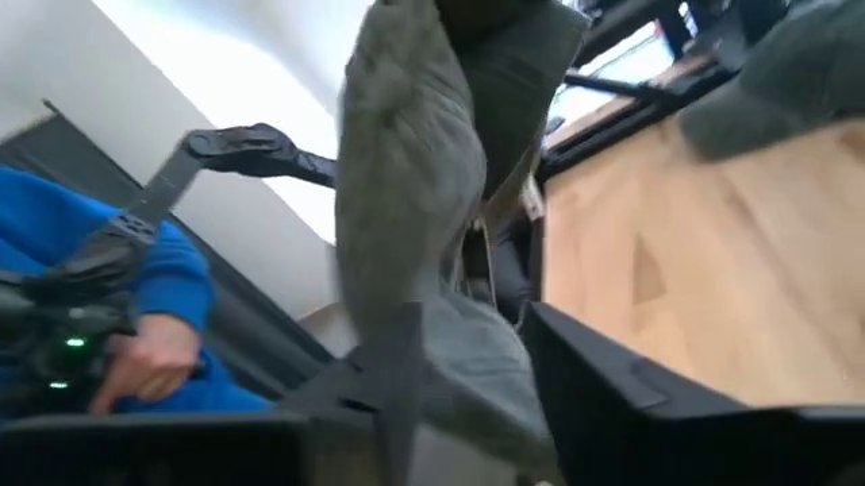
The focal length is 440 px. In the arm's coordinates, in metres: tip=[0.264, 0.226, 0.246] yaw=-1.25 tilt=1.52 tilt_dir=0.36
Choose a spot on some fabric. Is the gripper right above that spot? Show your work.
Fabric: pixel (412, 162)
Spot straight below the gripper: below the image
Error right in the image ≈ 0.003 m
Error up in the image ≈ 0.047 m
Image right, in the arm's axes = (cos(yaw), sin(yaw)) = (cos(-1.25), sin(-1.25)) = (0.315, -0.949)
Image up, in the arm's axes = (-sin(yaw), cos(yaw)) = (0.949, 0.315)
Move = error right · image right + error up · image up = 0.003 · (0.315, -0.949) + 0.047 · (0.949, 0.315) = (0.046, 0.012) m
New position = tip + move = (0.264, 0.226) + (0.046, 0.012) = (0.310, 0.238) m
Distance to move = √(0.046² + 0.012²) = 0.048 m
Lined up (within 0.02 m)? 0.048 ≥ 0.02, so no
